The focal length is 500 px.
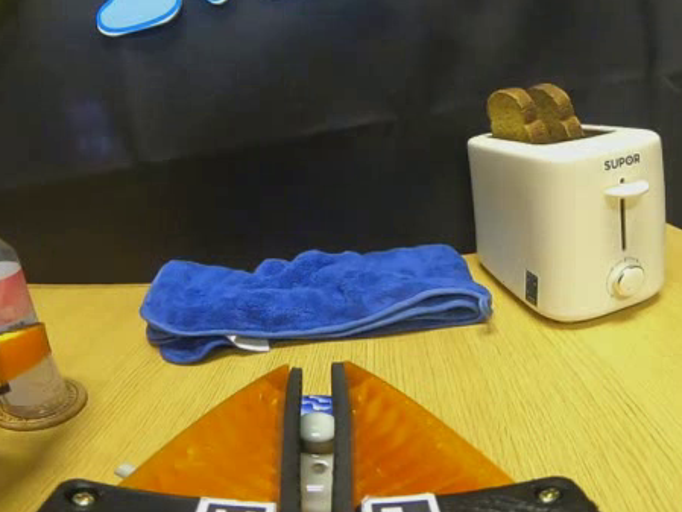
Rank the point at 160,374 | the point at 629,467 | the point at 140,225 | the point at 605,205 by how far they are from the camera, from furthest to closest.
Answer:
the point at 140,225 → the point at 160,374 → the point at 605,205 → the point at 629,467

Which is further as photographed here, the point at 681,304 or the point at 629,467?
the point at 681,304

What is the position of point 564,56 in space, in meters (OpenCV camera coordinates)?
(0.293, -0.272, 0.526)

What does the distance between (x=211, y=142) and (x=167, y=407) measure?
36.8 centimetres

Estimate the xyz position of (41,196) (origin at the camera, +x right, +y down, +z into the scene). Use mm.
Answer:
(-419, -76, 587)

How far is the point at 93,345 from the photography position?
44.9 centimetres

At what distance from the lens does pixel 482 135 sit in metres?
0.510

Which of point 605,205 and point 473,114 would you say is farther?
point 473,114

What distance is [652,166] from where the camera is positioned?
0.322m

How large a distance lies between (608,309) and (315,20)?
0.467 meters

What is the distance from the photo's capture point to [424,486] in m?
0.089

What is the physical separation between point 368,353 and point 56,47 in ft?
1.882

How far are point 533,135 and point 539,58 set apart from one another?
8.43 inches

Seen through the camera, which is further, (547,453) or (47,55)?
(47,55)

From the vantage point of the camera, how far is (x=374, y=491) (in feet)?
0.289

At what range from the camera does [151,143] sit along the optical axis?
0.562m

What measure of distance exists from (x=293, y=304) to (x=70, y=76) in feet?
1.462

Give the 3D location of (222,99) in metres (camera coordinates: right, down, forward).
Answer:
(-0.142, -0.210, 0.540)

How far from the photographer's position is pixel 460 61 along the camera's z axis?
527 millimetres

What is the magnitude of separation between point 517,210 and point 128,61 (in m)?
0.495

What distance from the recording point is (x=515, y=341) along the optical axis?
0.375 metres

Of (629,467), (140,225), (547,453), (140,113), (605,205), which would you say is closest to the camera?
(629,467)

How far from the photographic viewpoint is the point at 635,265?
344 mm
